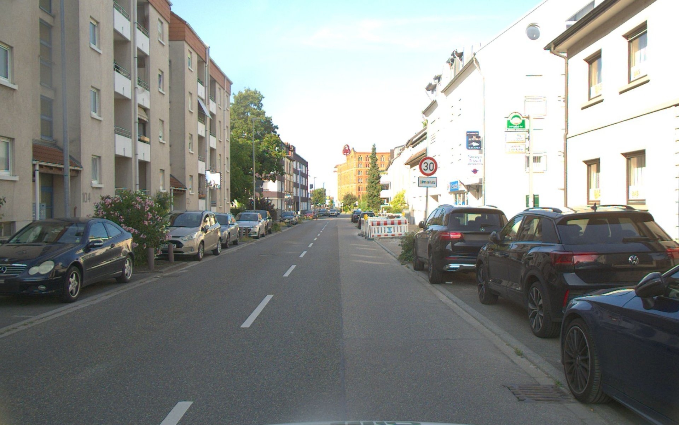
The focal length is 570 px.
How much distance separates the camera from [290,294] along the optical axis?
1033 cm

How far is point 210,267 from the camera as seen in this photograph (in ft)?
52.8

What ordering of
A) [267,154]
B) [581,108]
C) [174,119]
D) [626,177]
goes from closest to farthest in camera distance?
[626,177] < [581,108] < [174,119] < [267,154]

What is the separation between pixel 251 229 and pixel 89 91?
1191cm

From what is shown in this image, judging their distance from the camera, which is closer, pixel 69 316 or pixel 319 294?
pixel 69 316

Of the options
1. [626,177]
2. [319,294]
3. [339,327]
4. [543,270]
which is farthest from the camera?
[626,177]

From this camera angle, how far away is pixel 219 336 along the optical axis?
7.05 m

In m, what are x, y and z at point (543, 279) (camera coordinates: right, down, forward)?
(2.46, 0.83, 7.10)

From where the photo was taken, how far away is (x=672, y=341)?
3.56 metres

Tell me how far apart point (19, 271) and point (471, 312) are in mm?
7340

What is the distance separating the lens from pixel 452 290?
11014mm

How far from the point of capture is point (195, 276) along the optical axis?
13.9 m

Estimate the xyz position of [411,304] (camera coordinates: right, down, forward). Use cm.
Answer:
(109, 150, 939)

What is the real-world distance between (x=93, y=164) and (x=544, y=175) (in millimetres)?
21705

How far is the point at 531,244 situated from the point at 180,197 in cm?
3388

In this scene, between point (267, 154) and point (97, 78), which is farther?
point (267, 154)

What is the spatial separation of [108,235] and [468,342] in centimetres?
815

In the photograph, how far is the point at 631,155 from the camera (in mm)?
16193

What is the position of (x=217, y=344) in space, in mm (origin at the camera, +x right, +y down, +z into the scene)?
(-1476, 1497, 6616)

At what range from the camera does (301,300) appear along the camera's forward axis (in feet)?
32.1

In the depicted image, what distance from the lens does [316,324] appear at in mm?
7681

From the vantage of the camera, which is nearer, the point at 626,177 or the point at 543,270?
the point at 543,270

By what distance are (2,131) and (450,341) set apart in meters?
16.2
